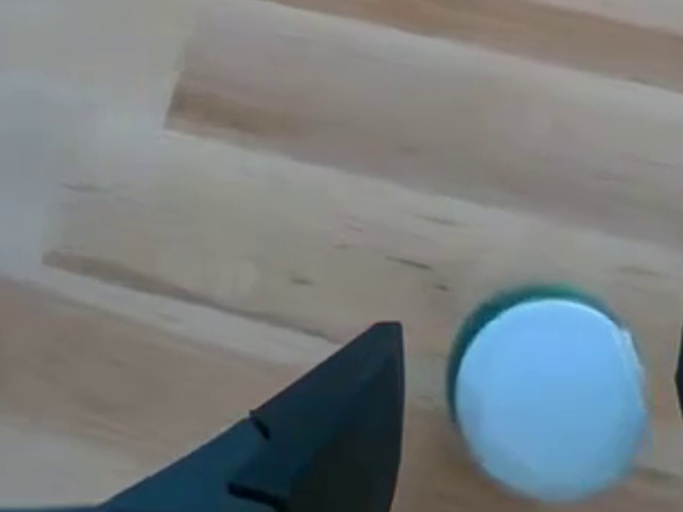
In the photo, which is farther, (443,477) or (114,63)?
(114,63)

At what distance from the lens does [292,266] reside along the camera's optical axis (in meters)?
0.212

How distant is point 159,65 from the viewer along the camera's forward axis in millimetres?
226

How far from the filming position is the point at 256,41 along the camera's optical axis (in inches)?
8.66

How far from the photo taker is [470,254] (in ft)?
0.660

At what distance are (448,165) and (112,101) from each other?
4.03 inches

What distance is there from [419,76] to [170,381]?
0.112 m

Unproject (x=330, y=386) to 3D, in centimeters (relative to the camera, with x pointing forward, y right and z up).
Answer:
(8.3, -0.1, -1.4)

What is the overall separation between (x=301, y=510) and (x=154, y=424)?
0.163 m

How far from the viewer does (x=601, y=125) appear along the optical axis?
7.69 inches

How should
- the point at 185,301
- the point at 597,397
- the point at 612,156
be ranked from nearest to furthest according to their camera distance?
1. the point at 597,397
2. the point at 612,156
3. the point at 185,301

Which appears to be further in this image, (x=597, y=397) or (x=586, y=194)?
(x=586, y=194)

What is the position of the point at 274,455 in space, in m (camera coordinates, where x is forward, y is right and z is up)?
(0.068, -0.006, -0.018)

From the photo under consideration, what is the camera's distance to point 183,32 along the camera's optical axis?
225 millimetres

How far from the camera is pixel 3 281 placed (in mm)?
231

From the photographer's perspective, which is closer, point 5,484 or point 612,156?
point 612,156

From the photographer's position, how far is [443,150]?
205 mm

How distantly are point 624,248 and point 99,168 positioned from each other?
0.507ft

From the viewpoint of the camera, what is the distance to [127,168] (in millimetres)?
226

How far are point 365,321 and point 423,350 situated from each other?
0.018 m

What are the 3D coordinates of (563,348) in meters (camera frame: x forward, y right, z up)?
(0.096, 0.031, -0.013)

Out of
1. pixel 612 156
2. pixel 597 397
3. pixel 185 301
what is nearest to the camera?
pixel 597 397

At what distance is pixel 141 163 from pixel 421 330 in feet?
0.315
